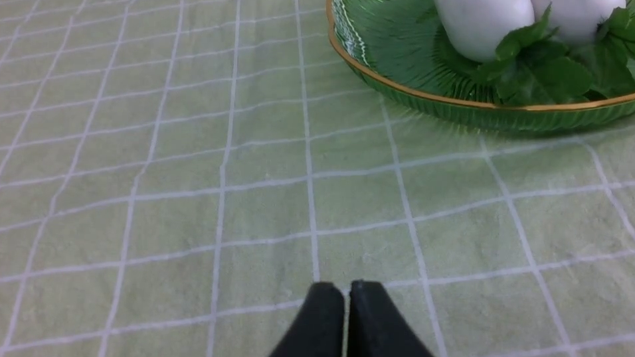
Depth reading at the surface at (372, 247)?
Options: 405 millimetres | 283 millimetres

283 millimetres

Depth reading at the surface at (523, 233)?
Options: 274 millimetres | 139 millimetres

274 millimetres

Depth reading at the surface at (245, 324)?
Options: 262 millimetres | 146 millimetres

262 millimetres

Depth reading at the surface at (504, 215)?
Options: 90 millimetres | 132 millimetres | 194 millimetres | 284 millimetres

284 millimetres

